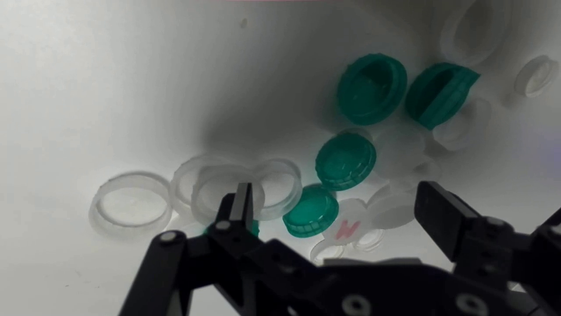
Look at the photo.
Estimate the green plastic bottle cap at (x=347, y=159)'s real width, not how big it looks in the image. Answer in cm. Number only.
4.1
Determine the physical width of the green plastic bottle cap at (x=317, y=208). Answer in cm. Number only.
4.1
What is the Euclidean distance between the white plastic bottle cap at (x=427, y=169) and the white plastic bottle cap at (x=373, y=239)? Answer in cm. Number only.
7.8
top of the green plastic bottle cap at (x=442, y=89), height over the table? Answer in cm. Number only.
2.8
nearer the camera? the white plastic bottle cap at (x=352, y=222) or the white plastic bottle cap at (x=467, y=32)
white plastic bottle cap at (x=467, y=32)
